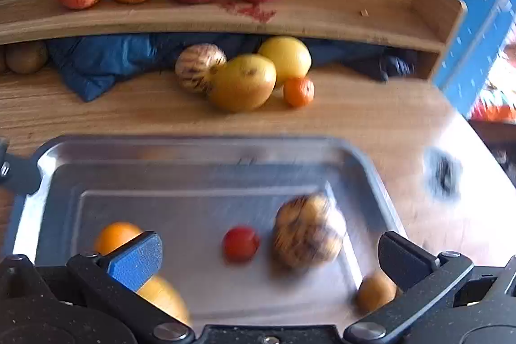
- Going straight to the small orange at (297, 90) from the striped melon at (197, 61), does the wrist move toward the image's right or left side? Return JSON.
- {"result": "right"}
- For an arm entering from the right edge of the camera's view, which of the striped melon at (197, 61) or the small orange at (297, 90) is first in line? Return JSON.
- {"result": "the small orange"}
